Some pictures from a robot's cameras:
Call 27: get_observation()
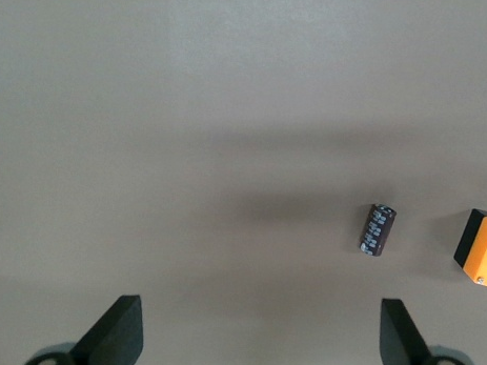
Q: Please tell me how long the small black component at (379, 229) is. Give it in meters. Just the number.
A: 0.068
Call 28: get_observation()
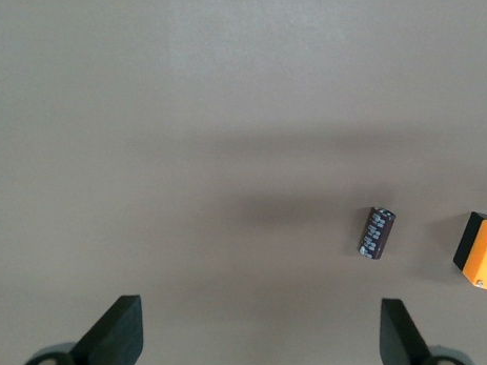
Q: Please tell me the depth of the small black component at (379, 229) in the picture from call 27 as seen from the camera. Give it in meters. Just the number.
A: 0.518
